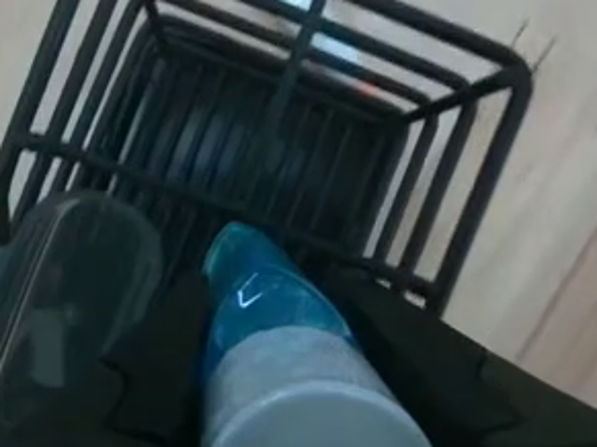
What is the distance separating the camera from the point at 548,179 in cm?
21.3

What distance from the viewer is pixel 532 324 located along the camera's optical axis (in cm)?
21.4

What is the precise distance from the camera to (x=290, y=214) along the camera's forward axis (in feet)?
0.63

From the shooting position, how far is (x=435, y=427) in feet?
0.23

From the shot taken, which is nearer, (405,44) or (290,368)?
(290,368)

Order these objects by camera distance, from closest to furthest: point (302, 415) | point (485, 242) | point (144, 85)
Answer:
point (302, 415) < point (144, 85) < point (485, 242)

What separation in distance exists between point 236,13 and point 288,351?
151mm

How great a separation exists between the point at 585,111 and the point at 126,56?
141mm

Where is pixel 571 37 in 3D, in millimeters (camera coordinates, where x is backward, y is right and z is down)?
(-212, 83, -58)

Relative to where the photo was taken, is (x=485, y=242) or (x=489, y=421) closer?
(x=489, y=421)

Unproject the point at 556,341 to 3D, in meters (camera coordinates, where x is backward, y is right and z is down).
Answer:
(-0.216, 0.077, 0.035)

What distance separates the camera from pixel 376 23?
20.3cm

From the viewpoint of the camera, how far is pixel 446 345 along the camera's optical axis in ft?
0.27

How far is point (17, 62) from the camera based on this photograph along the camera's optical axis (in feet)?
0.62

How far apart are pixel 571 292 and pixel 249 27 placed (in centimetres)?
12.6

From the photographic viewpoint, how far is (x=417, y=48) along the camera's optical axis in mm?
205

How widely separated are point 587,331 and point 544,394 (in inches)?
6.30
